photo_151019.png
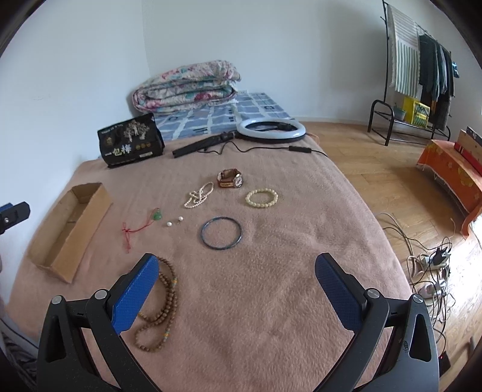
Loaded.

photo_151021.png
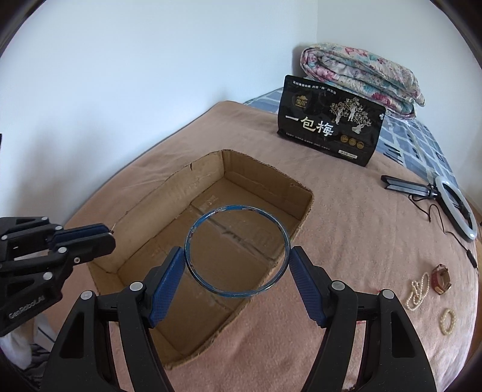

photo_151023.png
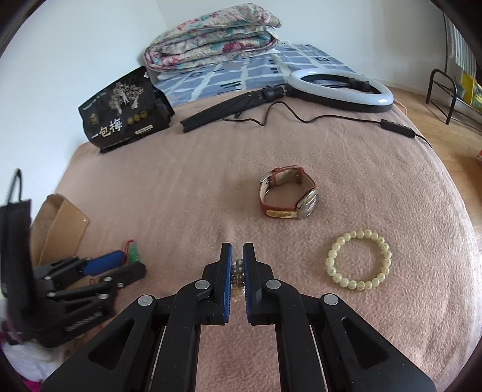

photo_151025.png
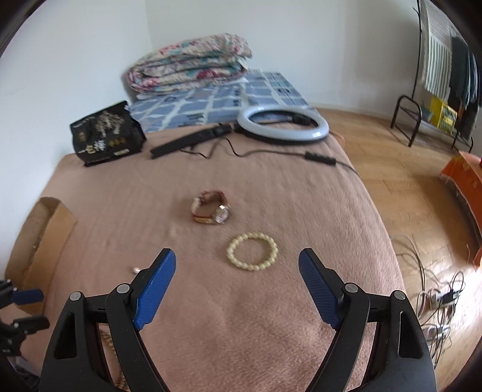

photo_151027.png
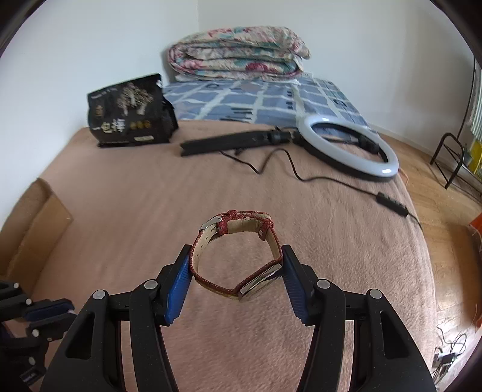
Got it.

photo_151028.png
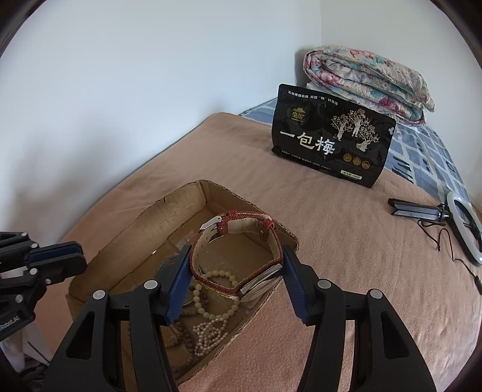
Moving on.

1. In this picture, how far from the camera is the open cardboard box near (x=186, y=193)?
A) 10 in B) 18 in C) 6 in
A) 10 in
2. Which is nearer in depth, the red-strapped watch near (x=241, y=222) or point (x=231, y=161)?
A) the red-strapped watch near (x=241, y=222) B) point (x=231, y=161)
A) the red-strapped watch near (x=241, y=222)
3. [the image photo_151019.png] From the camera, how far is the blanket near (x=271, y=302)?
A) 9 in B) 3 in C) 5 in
A) 9 in
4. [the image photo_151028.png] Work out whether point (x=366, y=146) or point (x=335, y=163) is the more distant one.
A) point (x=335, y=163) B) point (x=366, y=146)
A) point (x=335, y=163)
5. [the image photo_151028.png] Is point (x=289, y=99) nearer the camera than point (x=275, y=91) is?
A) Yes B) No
A) Yes
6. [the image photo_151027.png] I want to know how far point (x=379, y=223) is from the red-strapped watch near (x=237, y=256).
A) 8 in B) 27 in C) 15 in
A) 8 in
